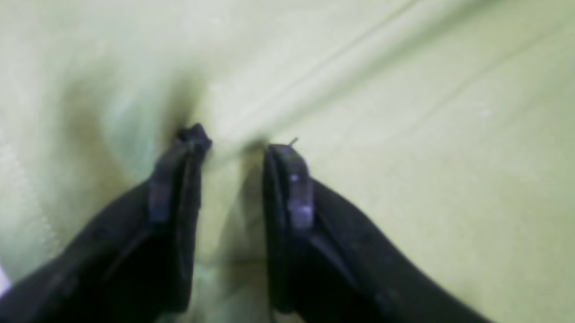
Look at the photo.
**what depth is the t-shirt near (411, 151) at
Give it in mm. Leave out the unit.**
117

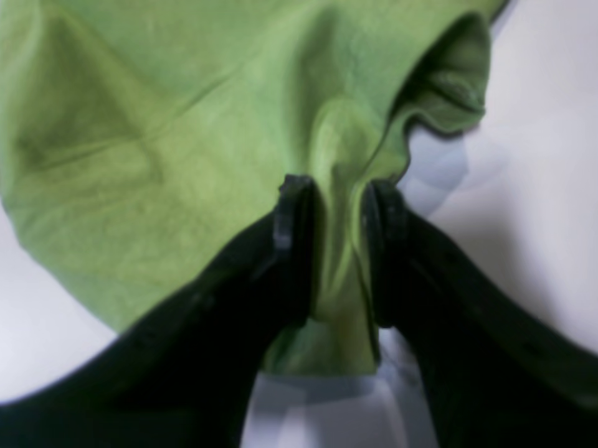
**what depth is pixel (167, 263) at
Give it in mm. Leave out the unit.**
127

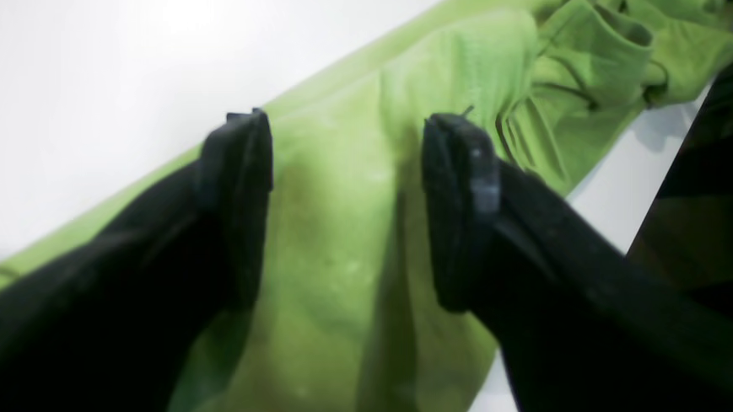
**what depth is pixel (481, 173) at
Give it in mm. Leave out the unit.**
78

